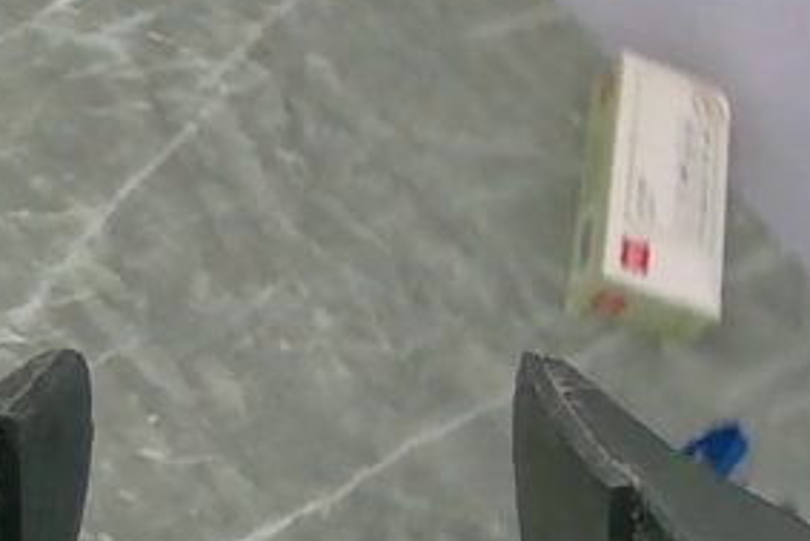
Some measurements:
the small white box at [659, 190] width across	61mm.
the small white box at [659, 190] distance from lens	507mm.
